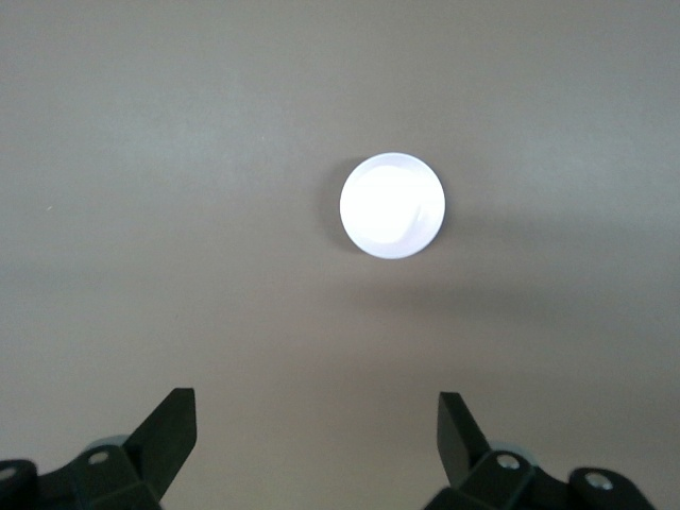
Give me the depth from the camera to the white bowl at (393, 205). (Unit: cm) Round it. 51
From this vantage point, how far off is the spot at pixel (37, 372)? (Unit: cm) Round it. 55
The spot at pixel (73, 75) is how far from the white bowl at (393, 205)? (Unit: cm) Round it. 41
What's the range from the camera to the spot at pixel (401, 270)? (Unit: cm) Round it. 53
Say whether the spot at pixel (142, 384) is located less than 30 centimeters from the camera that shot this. no
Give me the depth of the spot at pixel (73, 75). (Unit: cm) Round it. 48
